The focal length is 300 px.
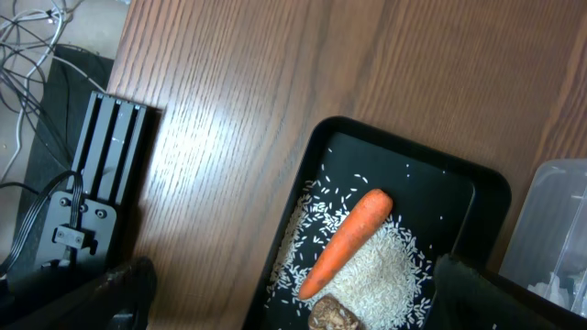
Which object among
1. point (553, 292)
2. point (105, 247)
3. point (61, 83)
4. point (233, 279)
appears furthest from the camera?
point (61, 83)

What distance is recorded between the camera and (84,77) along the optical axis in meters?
1.068

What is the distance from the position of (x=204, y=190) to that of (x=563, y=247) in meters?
0.325

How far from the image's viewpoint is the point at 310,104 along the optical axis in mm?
301

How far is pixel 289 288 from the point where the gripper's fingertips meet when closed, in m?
0.235

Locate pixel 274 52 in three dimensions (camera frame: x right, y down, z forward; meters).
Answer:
(-0.021, -0.114, 0.300)

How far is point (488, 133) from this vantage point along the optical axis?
0.296 meters

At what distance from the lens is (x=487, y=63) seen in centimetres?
29.3

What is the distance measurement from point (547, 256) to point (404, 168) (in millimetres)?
139

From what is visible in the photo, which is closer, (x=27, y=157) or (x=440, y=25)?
(x=440, y=25)

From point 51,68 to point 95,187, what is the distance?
1.114 metres

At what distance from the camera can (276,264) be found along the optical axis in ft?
1.016

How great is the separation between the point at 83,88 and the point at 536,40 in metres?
1.286

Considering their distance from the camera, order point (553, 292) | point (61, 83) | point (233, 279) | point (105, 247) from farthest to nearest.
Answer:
point (61, 83)
point (233, 279)
point (105, 247)
point (553, 292)

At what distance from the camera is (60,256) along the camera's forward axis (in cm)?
27.6

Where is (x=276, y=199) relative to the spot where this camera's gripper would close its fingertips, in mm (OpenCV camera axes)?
(-19, 1, 213)

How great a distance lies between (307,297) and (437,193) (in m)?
0.167

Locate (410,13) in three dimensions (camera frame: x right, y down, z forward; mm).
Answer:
(114, -151, 293)

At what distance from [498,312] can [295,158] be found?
245 millimetres

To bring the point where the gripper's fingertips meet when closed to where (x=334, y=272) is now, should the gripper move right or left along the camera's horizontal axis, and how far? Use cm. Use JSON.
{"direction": "right", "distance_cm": 3.9}

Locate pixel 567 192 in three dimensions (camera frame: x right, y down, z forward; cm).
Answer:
(23.5, 2.4, 25.5)

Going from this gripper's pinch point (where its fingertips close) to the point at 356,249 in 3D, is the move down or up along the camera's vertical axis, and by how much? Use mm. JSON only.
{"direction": "down", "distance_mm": 48}

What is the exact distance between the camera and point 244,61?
301mm

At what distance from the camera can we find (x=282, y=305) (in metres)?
0.312

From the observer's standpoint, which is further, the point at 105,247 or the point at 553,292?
the point at 105,247

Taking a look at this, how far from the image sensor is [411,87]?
296 mm
